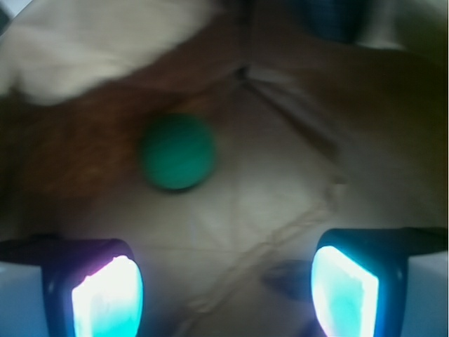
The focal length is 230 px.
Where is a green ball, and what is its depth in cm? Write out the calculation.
Pixel: (176, 152)
Edges: (139, 152), (215, 152)
Size in pixels = 215 - 139 = 76 px
True size: about 4.5 cm
Distance from the camera = focal length * true size / size in pixels = 230 * 4.5 / 76 = 13.6 cm
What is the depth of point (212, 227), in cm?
13.3
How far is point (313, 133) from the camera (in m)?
0.138
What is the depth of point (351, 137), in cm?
12.9
